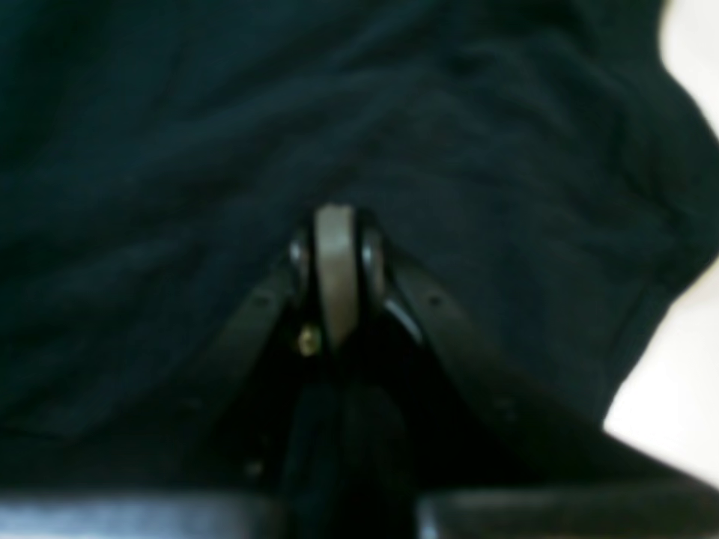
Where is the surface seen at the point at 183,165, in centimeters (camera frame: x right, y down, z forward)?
(-5.8, -3.4, 13.3)

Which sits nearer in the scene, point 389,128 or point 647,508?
point 647,508

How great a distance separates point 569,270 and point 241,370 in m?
0.11

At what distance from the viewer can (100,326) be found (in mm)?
124

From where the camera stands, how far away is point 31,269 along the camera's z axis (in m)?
0.13

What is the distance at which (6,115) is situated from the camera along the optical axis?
5.40 inches

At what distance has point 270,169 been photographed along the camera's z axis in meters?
0.14

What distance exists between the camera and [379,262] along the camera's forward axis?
9.0 cm

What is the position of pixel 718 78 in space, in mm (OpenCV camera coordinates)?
(136, -72, 156)

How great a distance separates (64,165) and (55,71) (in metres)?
0.04

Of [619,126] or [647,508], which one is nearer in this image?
[647,508]

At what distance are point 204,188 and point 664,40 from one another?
0.594 feet

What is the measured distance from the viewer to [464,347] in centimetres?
6.8

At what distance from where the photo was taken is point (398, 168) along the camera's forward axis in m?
0.14

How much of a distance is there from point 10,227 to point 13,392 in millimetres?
51

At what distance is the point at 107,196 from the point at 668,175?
189 millimetres

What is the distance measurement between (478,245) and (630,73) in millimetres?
91

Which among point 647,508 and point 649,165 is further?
point 649,165

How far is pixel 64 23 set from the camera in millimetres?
144

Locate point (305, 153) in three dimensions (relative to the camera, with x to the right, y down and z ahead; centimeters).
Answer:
(-1.9, -3.9, 14.0)

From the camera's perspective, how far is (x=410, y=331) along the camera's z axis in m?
0.08
